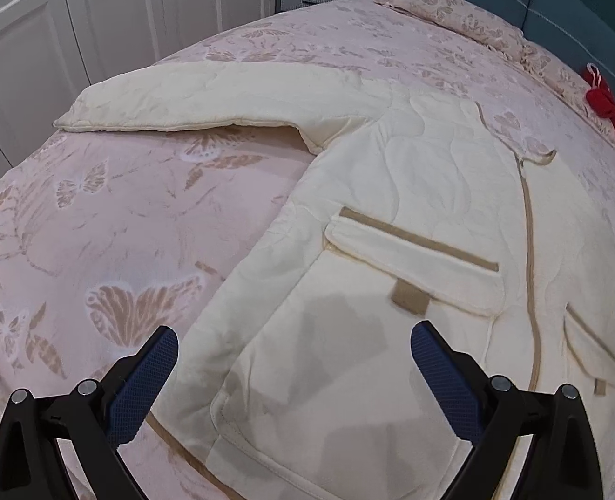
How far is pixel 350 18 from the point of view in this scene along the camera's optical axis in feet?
2.150

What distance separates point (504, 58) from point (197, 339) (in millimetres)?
1398

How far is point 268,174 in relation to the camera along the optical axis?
272 millimetres

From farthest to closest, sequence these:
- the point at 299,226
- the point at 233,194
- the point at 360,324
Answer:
1. the point at 233,194
2. the point at 299,226
3. the point at 360,324

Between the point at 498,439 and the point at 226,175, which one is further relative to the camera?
the point at 226,175

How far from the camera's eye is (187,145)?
0.920ft

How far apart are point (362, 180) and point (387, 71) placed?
34.9 cm

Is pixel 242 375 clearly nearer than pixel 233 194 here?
Yes

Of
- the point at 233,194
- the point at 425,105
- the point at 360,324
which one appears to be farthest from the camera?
the point at 425,105

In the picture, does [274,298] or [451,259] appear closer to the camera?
[274,298]

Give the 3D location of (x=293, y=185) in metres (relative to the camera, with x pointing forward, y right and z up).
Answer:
(0.269, -0.013, 0.062)

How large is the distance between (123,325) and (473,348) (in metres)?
0.256

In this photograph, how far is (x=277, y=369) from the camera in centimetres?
15.5

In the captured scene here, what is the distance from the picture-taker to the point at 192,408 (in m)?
0.134

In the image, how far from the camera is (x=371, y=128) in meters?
0.285

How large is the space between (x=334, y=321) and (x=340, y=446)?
7.9 centimetres

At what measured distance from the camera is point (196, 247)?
0.220 metres

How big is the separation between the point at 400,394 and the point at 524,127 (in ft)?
1.999

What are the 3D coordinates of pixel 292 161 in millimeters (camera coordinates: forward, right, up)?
(285, -15, 91)

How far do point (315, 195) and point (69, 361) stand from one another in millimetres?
242

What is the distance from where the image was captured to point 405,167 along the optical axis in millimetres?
267

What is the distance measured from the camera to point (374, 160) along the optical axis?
0.262 metres

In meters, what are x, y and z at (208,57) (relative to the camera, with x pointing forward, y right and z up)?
(0.400, -0.169, 0.337)
